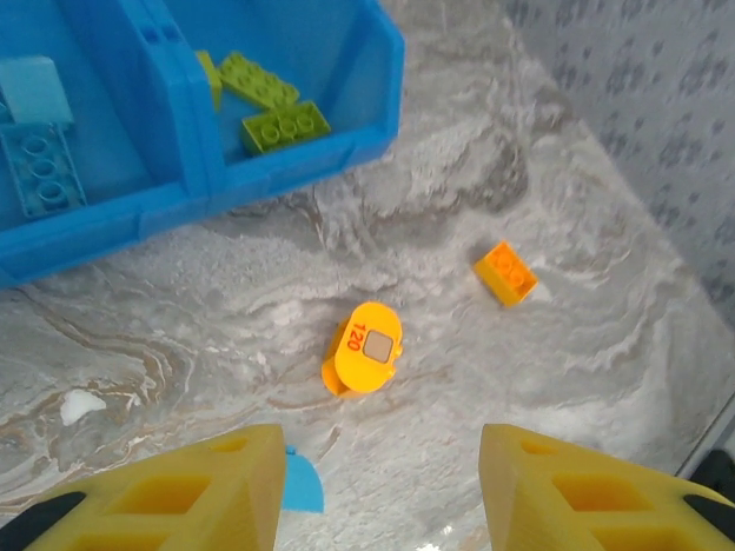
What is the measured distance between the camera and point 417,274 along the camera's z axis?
1.247ft

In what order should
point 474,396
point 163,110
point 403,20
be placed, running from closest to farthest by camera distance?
point 163,110
point 474,396
point 403,20

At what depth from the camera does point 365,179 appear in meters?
0.397

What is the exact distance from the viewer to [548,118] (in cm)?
53.2

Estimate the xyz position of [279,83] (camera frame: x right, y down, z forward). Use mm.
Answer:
(-73, -160, 384)

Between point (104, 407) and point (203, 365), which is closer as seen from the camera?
point (104, 407)

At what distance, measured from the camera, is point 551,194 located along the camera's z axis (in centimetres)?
48.3

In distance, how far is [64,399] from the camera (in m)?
0.259

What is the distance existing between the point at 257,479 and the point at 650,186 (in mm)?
669

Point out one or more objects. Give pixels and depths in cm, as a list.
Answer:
- desk [464, 147]: 45.9 cm
- orange brick [505, 272]: 38.9 cm
- bin wall [289, 158]: 30.9 cm
- blue bin [336, 152]: 32.8 cm
- table [464, 395]: 35.4 cm

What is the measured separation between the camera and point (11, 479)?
0.782ft

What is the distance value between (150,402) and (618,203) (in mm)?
510

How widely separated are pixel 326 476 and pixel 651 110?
572 millimetres

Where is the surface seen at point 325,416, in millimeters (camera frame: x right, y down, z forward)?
(-28, 94, 309)

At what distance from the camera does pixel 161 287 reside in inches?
11.88

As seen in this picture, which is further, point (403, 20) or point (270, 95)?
point (403, 20)

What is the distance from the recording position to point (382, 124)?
34.2 cm

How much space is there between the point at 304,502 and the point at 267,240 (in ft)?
0.586
